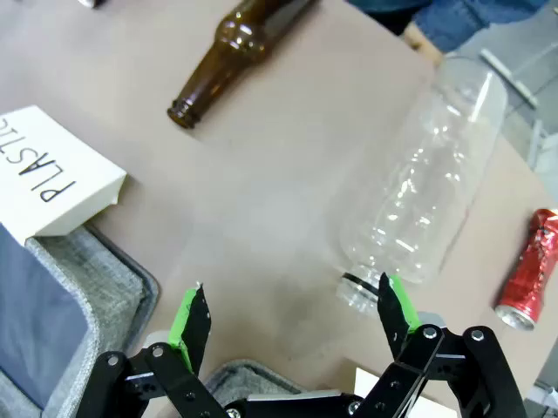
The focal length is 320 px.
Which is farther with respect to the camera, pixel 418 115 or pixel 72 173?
pixel 418 115

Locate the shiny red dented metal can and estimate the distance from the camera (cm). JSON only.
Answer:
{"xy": [526, 270], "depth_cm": 25.2}

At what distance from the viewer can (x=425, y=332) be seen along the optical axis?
0.096 metres

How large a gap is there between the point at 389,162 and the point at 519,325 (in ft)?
0.761

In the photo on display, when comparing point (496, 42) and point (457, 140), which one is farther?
point (496, 42)

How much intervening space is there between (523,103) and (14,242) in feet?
6.465

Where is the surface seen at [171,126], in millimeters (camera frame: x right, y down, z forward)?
(-92, -75, 252)

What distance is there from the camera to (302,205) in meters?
0.258

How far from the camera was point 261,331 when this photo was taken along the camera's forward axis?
244 mm

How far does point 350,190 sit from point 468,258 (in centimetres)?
14.1

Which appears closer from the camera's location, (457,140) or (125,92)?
(125,92)

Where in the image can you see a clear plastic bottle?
(418,192)

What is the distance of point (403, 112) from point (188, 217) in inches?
8.60

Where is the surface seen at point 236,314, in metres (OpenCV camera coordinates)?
(-0.034, 0.080, 0.243)

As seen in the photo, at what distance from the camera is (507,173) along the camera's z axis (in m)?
0.291

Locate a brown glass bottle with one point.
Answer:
(235, 52)

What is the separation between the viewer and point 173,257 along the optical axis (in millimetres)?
242

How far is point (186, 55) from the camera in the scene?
0.852ft

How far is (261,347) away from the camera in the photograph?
243 millimetres

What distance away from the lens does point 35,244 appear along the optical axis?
0.448ft
